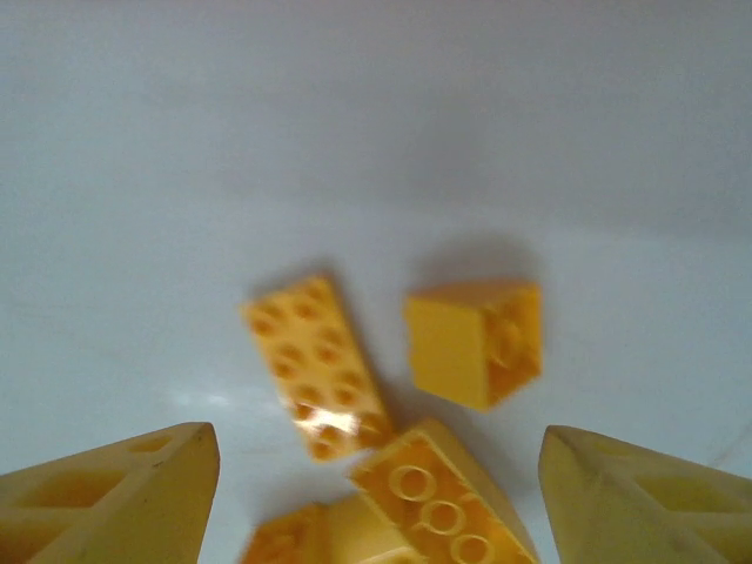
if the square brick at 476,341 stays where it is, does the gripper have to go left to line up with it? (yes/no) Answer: No
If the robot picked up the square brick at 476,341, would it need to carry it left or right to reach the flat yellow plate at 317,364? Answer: left
